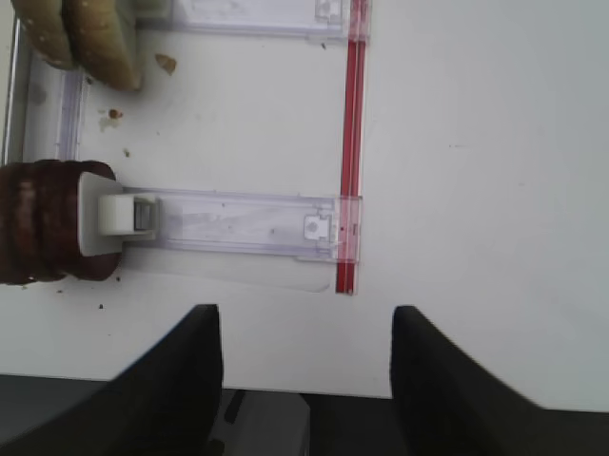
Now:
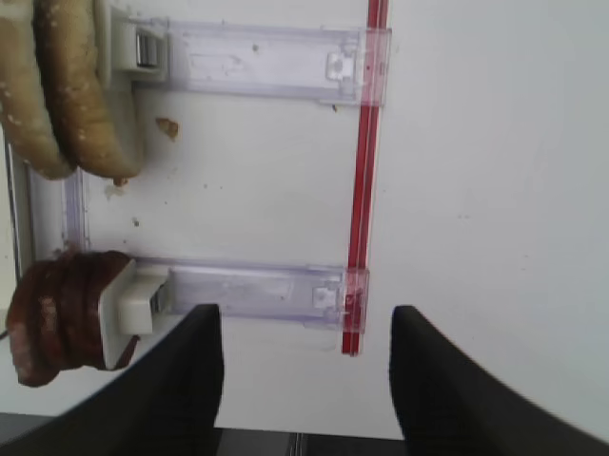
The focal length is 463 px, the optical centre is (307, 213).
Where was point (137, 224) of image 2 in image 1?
[128, 155]
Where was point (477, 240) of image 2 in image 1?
[468, 168]
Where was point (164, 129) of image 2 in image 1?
[162, 64]
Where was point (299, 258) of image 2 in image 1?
[289, 189]
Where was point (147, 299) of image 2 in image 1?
[131, 197]
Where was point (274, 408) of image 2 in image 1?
[261, 363]
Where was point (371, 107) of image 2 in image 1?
[358, 43]
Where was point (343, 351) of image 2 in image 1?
[338, 290]
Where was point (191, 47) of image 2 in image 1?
out of view
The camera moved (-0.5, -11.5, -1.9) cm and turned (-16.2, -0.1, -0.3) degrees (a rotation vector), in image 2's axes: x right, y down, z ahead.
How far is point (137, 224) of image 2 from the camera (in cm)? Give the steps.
Match in image 1: (128, 155)
Lens distortion: small
Corrected for the turn = (128, 155) rotated by (16.2, 0.1, 0.3) degrees = (115, 12)
Disparity in y = 12 - 224 = -212 px
Pixels from centre = 12 - 213 = -201 px
Depth = (focal length * move down - pixels from centre * move ahead) / disparity = (463 * (-11.5) - (-201) * (-1.9)) / (-212) = (-5324.5 - 381.9) / (-212) = -5706.4 / (-212) = 26.9 cm
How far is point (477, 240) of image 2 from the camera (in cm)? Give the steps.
Match in image 1: (468, 168)
Lens distortion: small
Corrected for the turn = (468, 168) rotated by (16.2, 0.1, 0.3) degrees = (481, 29)
Disparity in y = 29 - 240 = -211 px
Pixels from centre = 29 - 213 = -184 px
Depth = (focal length * move down - pixels from centre * move ahead) / disparity = (463 * (-11.5) - (-184) * (-1.9)) / (-211) = (-5324.5 - 349.6) / (-211) = -5674.1 / (-211) = 26.9 cm
